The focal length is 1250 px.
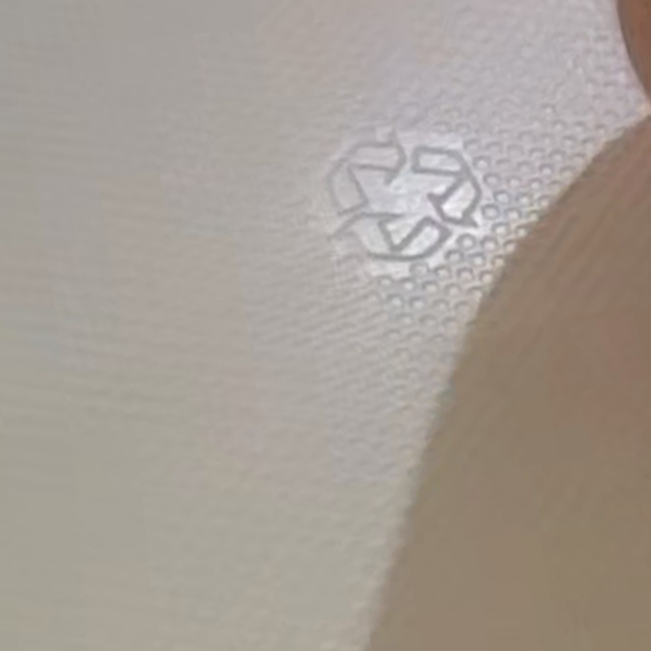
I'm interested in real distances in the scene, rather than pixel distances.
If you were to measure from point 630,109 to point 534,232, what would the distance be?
5.3 centimetres

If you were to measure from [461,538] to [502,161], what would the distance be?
0.112 m

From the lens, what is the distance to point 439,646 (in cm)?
29.5

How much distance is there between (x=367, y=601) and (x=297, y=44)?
0.169 meters

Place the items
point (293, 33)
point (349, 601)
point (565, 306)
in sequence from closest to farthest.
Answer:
point (349, 601) → point (565, 306) → point (293, 33)

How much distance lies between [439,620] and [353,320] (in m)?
0.081

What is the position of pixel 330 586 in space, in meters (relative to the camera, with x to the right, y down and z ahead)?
(0.001, 0.063, 0.298)

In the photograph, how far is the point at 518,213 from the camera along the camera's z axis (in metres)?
0.349

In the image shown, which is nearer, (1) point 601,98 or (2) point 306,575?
(2) point 306,575

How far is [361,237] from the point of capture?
0.342 m

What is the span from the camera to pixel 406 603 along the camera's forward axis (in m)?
0.299

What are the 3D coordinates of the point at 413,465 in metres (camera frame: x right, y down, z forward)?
(0.022, 0.035, 0.314)

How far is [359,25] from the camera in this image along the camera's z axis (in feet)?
1.236

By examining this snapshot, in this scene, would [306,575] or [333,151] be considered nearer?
[306,575]

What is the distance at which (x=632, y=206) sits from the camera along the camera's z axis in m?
0.351

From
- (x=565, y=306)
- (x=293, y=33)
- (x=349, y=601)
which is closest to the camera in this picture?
(x=349, y=601)

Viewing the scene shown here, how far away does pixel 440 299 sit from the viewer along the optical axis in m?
0.335

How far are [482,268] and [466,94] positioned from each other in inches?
2.34

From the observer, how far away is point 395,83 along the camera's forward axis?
36.8 cm

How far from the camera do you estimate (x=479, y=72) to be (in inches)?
14.70

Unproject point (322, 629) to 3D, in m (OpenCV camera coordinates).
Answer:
(-0.001, 0.071, 0.293)
